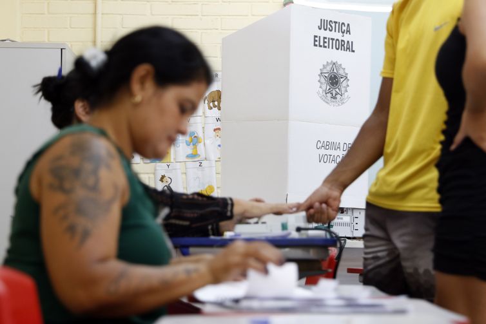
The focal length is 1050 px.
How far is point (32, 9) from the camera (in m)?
5.156
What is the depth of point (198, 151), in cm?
518.8
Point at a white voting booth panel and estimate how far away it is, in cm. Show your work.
Location: (294, 103)
Edge pixels: (267, 200), (320, 10)
Size in the image = √((320 - 267)² + (200 - 10)²) = 197 px
Actual size ≈ 74.1 cm
Depth = focal length · actual size / size in the image = 1050 · 74.1 / 197 = 394.9 cm
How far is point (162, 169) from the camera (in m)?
5.152
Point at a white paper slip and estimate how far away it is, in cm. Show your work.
Location: (273, 281)
Edge pixels: (248, 287), (298, 276)
Size in the image = √((298 - 248)² + (287 - 276)²) = 51 px
Actual size ≈ 10.1 cm
Depth = focal length · actual size / size in the image = 1050 · 10.1 / 51 = 207.9 cm
